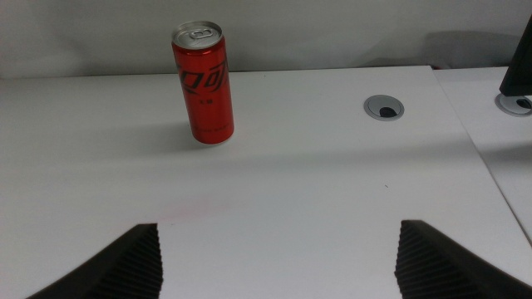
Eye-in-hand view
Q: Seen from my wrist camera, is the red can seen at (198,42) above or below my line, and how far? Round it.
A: Up by 4 cm
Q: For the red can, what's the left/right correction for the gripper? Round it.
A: Left by 8 cm
